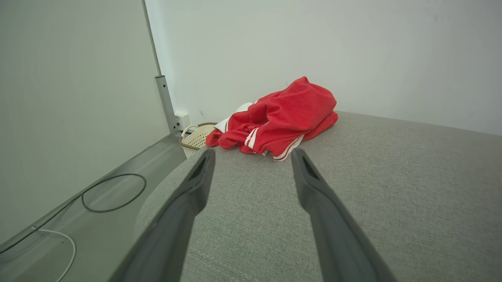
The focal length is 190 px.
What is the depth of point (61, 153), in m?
0.575
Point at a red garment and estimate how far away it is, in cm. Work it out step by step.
Position in the image: (291, 114)
Edges: (239, 148), (332, 94)
Apparent size = sqrt((332 - 239)^2 + (148 - 94)^2) = 108 px
Actual size ≈ 19.5 cm
Depth = focal length * actual size / apparent size = 190 * 19.5 / 108 = 34.3 cm
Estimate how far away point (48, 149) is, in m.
0.543
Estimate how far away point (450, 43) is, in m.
0.466
